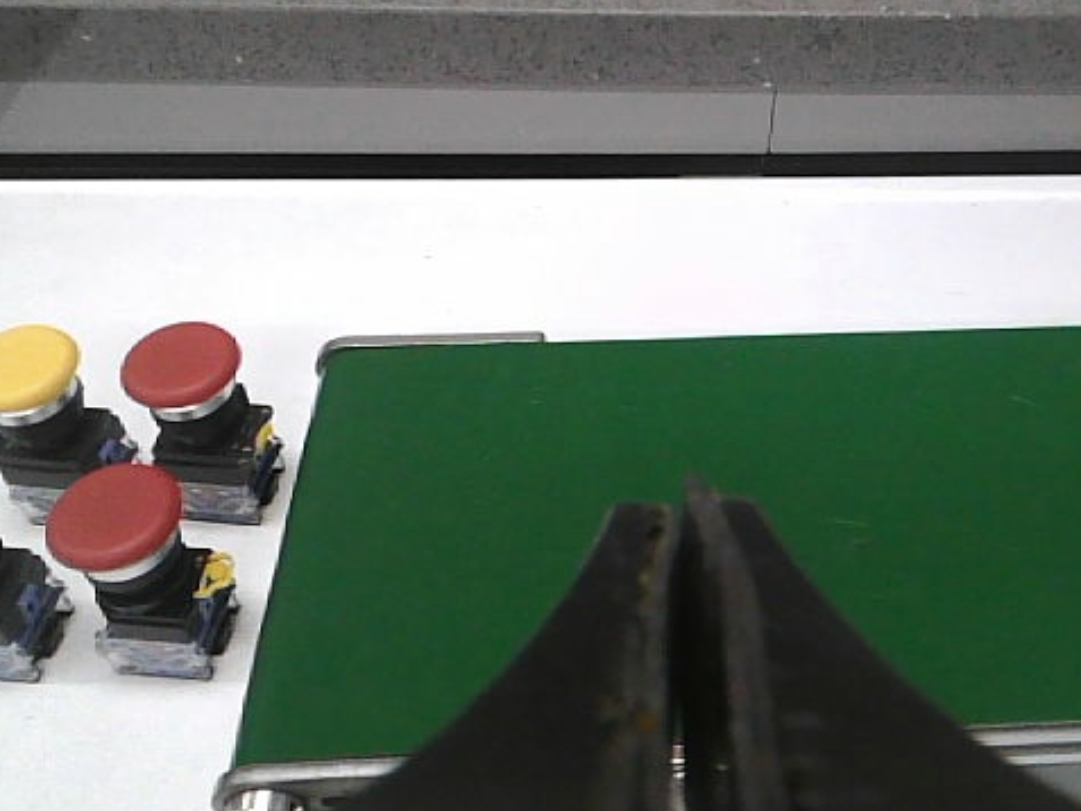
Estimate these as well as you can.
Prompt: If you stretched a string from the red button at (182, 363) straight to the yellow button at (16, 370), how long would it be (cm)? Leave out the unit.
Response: 5.3

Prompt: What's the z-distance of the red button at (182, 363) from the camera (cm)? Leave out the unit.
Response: 37.6

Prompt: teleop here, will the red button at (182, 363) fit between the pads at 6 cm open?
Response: yes

